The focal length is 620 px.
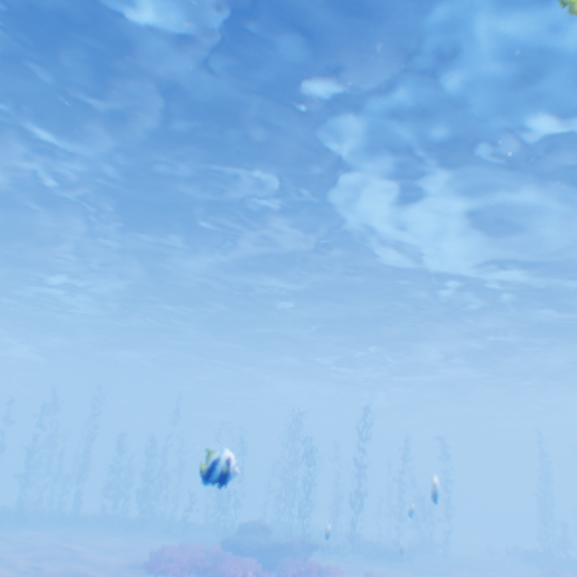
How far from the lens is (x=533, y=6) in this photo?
495 inches

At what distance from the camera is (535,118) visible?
15985mm

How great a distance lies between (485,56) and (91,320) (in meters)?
32.8

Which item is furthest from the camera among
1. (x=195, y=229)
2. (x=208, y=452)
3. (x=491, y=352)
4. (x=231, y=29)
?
(x=491, y=352)

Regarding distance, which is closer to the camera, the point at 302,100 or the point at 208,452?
the point at 208,452

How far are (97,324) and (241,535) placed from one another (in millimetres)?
21525

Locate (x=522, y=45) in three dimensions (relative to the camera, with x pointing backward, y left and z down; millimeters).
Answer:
(-13597, -5055, -5222)

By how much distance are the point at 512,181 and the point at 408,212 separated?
378cm

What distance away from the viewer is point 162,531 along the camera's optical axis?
3598 centimetres

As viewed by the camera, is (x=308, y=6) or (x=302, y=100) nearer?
(x=308, y=6)

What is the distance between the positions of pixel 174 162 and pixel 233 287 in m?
12.4

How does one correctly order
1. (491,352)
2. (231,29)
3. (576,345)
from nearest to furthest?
(231,29) < (576,345) < (491,352)

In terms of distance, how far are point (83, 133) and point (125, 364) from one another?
1569 inches

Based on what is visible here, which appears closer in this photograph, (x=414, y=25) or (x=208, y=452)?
(x=208, y=452)

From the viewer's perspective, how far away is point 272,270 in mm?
28510

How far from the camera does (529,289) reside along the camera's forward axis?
27.9 meters

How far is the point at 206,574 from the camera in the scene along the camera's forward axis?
63.5ft

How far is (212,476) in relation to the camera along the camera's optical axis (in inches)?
324

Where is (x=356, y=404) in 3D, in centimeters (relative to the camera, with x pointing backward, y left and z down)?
(-6731, -752, 1301)

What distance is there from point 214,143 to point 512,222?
10715 millimetres

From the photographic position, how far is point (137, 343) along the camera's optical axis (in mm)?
46499

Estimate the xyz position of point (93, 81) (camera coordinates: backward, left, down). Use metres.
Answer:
(-16.18, 5.05, -5.29)

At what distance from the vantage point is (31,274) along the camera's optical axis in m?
32.3
